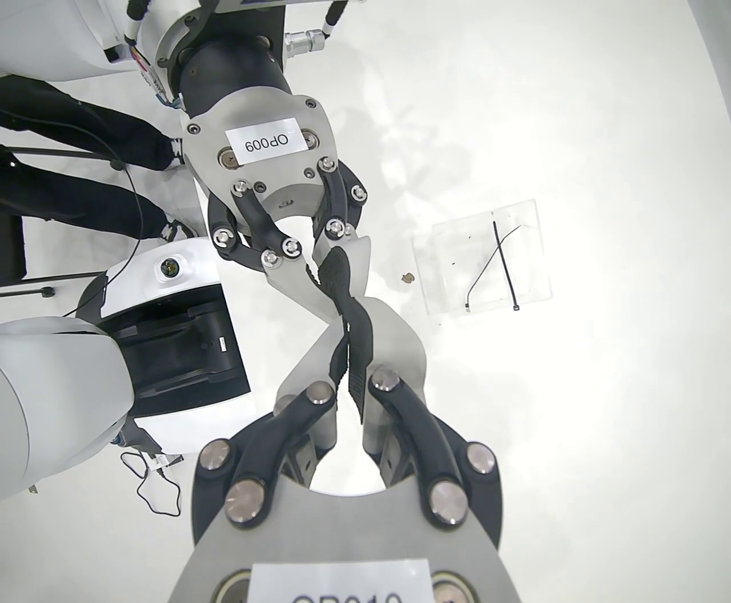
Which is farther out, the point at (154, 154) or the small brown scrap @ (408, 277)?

The point at (154, 154)

